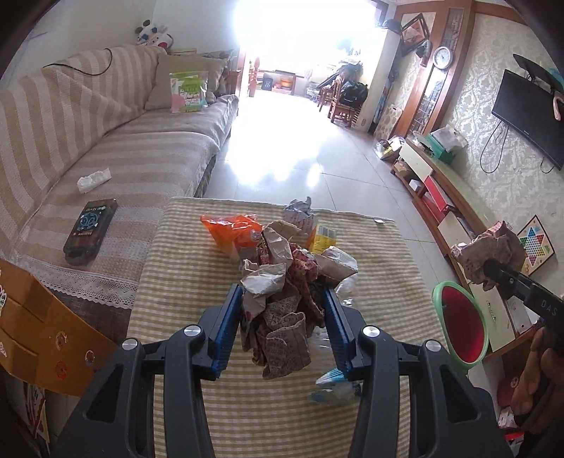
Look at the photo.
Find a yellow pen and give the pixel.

yellow pen not found

Find a striped sofa. Give the pixel, then the depth in cm.

(106, 152), 61.0 centimetres

Is the distance from the camera to the spot at pixel (279, 201) smaller than the distance from the camera to the spot at pixel (290, 123)?

yes

Give the pixel coordinates of the striped table.

(197, 254)

Can you estimate how far the low TV cabinet at (444, 190) is from the spot at pixel (434, 314) (cm)? Digits only.

132.8

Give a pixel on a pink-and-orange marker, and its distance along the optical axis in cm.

no pink-and-orange marker in this image

